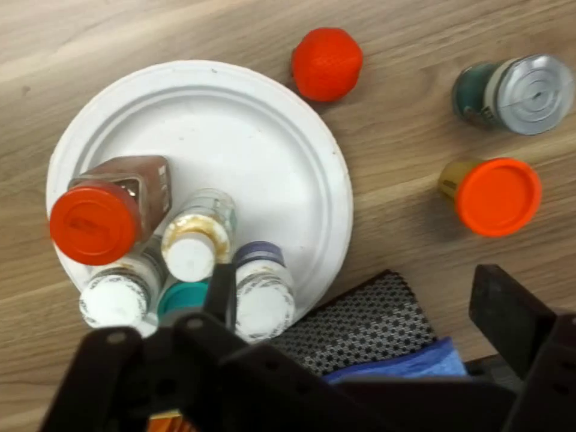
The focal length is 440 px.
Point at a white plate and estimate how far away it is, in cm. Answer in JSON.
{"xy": [270, 155], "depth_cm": 32.3}
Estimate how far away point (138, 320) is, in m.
0.269
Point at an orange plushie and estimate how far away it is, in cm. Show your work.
Location: (327, 65)
Opposite edges: (291, 65), (362, 65)
Size in pixels = 362 − 291 = 71 px
Real size ≈ 4.4 cm
Distance = focal length × real size / size in pixels = 440 × 4.4 / 71 = 27.3 cm
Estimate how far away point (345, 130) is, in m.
0.320
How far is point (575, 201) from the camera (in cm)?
33.8
